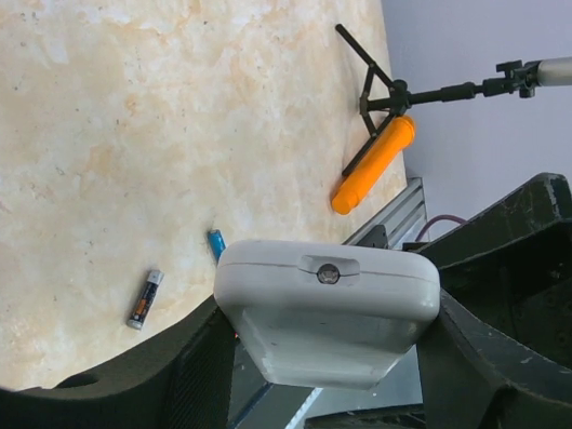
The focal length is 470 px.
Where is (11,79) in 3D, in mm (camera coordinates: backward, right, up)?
(-271, -149, 73)

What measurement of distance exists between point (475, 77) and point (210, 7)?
1.605ft

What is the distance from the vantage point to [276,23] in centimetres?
48.3

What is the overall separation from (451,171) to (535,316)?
2.223 feet

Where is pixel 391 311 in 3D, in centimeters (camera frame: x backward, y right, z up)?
(-10.5, 2.4, -2.2)

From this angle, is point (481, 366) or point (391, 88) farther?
point (391, 88)

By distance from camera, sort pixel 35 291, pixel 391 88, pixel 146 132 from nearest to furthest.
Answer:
pixel 35 291 → pixel 146 132 → pixel 391 88

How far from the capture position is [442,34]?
28.85 inches

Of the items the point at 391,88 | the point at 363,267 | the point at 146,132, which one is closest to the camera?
the point at 363,267

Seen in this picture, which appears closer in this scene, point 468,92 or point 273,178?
point 273,178

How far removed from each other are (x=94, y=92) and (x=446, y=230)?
27.22 inches

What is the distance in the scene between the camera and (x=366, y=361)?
0.140 m

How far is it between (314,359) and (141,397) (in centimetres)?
8.3

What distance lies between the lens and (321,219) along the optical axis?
0.547m

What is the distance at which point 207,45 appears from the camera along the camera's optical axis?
1.310ft

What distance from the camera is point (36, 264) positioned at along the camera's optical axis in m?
0.278

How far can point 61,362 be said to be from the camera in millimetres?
287

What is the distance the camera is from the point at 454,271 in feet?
0.604

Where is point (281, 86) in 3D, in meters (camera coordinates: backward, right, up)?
(-0.487, -0.003, 0.130)

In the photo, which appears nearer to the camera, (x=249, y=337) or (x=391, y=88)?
(x=249, y=337)

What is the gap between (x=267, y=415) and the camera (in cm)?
44.0

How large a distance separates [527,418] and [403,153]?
81.3cm

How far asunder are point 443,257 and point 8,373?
23.7 cm
